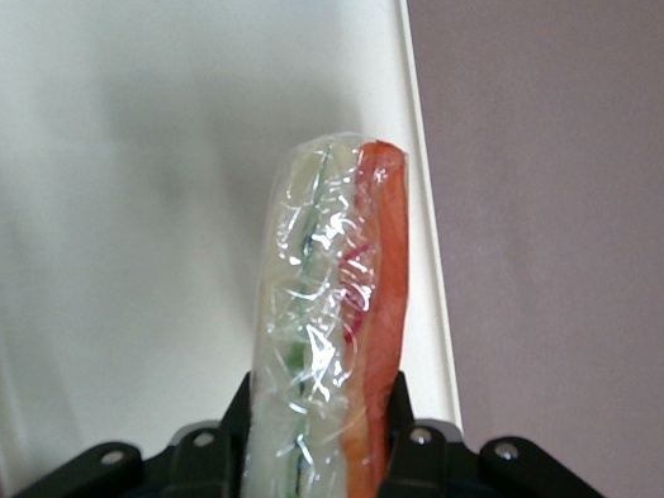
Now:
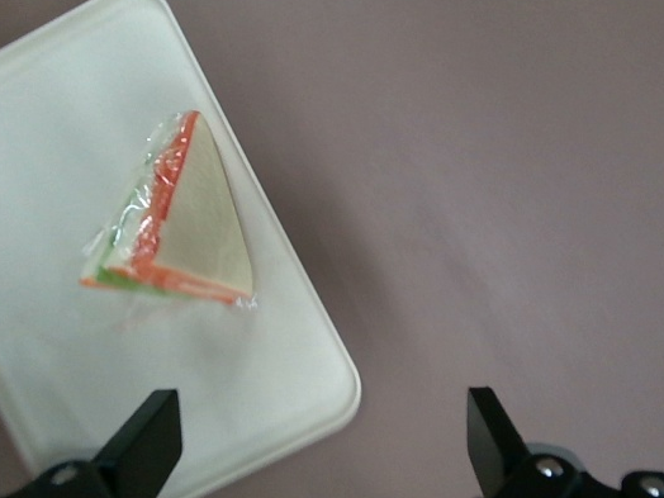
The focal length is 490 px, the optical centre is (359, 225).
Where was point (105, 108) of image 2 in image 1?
[248, 31]
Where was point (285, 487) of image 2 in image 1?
out of view
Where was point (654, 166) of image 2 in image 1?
out of view
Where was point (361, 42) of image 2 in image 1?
[639, 63]
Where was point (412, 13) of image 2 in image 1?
out of view
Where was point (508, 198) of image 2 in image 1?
out of view
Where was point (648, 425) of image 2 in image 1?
out of view
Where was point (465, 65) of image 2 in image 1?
out of view
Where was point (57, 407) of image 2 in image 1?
[66, 405]
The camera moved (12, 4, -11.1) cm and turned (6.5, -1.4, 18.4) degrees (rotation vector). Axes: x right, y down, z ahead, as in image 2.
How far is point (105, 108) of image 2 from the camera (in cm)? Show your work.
In image 1: (248, 31)
Lens distortion: small
With the camera's turn undone = (248, 31) rotated by (-6.5, 1.4, -18.4) degrees = (219, 134)
Parallax in x = 219 - 105 = 114 px
Pixels from centre = 219 - 359 = -140 px
Depth = (focal length · move right - pixels from centre · move ahead) / parallax = (490 · 12 - (-140) · (-11.1)) / 114 = (5880 - 1554) / 114 = 4326 / 114 = 37.9 cm
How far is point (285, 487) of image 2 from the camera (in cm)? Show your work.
In image 1: out of view, so can't triangulate
Depth ≈ 37.9 cm
